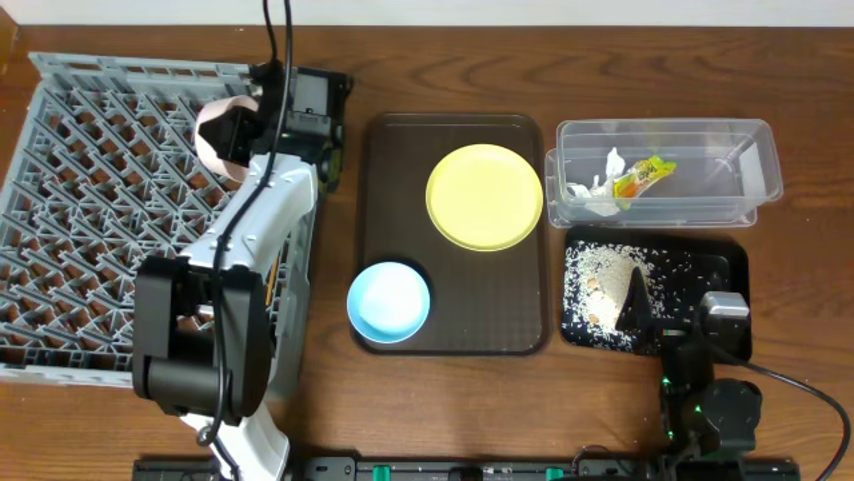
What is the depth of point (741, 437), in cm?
57.9
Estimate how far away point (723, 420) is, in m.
0.586
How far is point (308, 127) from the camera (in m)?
0.681
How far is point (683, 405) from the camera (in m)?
0.631
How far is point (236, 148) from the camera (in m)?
0.723
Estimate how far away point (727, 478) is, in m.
0.630
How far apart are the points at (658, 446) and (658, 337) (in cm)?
13.6
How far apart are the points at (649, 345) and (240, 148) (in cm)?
53.2
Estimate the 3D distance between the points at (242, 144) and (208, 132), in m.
0.089
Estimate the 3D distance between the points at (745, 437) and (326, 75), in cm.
56.0
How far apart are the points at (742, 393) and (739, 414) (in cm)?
2.2
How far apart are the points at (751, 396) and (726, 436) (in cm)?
5.0
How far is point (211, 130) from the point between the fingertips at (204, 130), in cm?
1.6
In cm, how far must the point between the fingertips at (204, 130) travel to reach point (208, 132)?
1.7
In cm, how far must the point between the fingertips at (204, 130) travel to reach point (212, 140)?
3.3
